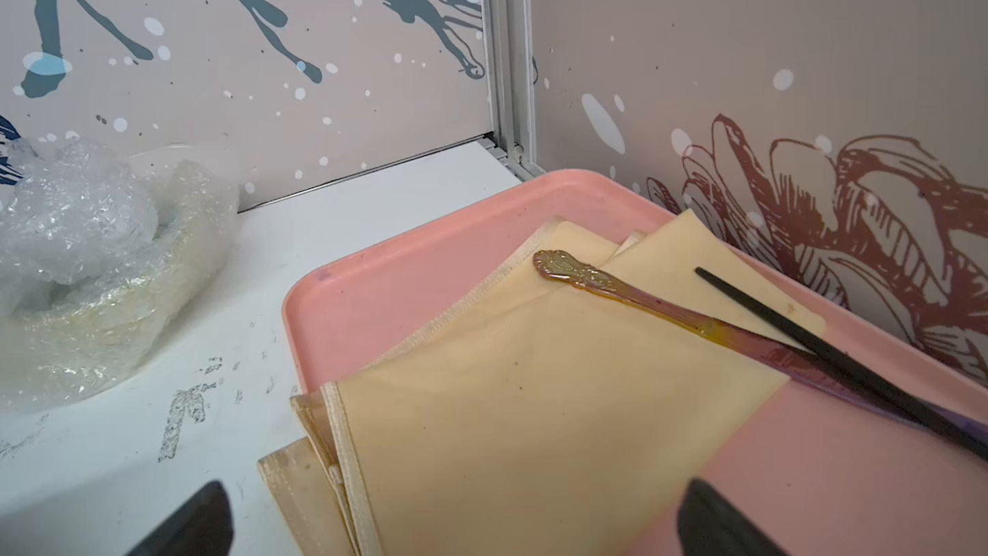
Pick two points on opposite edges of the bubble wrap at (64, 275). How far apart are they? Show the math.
Real span ≈ 12.1 cm
Endpoints: (2, 212), (143, 356)
Apparent span = √((143 - 2)² + (356 - 212)²) = 202 px
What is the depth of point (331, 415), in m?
0.222
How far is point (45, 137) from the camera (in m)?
0.404
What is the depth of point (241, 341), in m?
0.305
